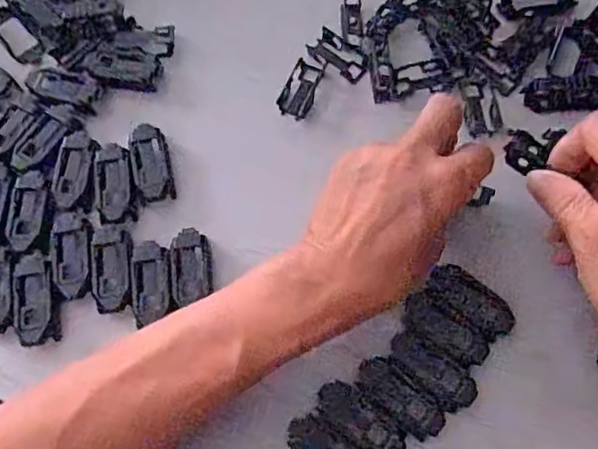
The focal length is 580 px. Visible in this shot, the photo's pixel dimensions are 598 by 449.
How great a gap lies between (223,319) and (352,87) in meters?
0.185

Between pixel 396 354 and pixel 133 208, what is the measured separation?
0.568 feet

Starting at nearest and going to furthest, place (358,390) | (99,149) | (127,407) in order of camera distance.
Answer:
(127,407) < (358,390) < (99,149)

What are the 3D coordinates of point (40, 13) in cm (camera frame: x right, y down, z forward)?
(-17.3, -14.2, 39.0)

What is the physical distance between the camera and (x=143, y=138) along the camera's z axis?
36.0cm

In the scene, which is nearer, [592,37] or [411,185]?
[411,185]

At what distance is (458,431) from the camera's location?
1.053 feet

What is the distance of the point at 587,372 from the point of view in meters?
0.316

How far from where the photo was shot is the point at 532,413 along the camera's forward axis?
31.7 centimetres

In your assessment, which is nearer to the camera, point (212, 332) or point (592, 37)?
point (212, 332)

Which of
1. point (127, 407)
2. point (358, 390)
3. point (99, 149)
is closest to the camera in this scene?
point (127, 407)

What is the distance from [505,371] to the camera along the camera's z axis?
0.325m

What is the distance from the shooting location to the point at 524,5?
1.278 feet

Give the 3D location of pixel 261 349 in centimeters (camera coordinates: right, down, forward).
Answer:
(-1.7, 5.8, 27.2)

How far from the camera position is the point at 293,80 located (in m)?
0.378

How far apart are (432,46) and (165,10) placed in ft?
0.604

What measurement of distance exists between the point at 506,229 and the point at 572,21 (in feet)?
0.489

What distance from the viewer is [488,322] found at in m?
0.315

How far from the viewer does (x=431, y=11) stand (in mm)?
386

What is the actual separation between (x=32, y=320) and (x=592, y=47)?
0.381 meters

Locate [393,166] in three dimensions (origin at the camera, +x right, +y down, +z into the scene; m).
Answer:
(0.044, -0.027, 0.271)

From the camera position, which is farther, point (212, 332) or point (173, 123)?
point (173, 123)

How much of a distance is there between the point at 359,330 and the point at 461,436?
0.081 m
